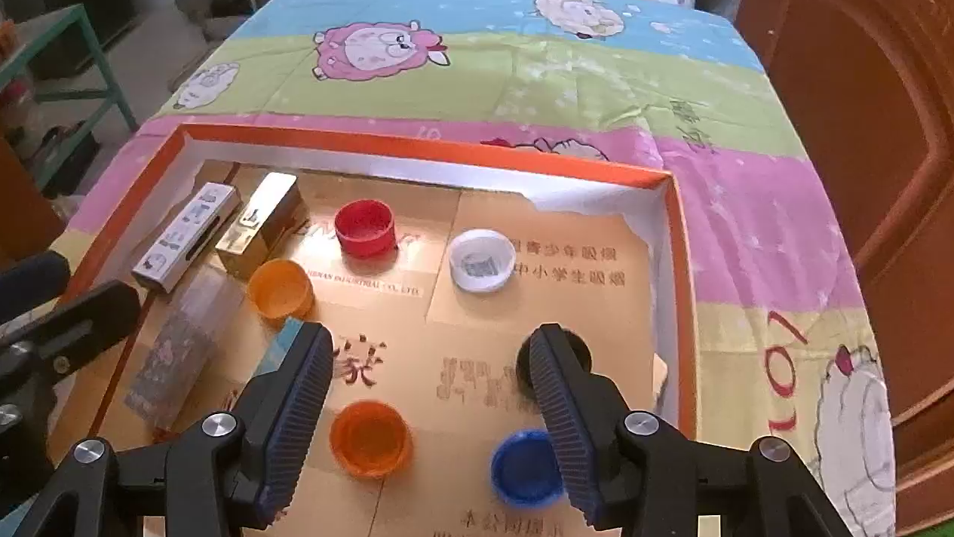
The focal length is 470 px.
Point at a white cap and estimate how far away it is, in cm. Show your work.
Location: (479, 256)
Edges: (449, 261), (515, 261)
Size in pixels = 515 - 449 = 66 px
Physical size: about 3.0 cm
Distance = focal length * physical size / size in pixels = 470 * 3.0 / 66 = 21.4 cm
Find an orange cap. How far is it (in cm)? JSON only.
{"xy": [369, 436], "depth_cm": 16.5}
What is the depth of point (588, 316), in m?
0.198
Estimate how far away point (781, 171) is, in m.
0.264
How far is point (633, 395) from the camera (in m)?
0.171
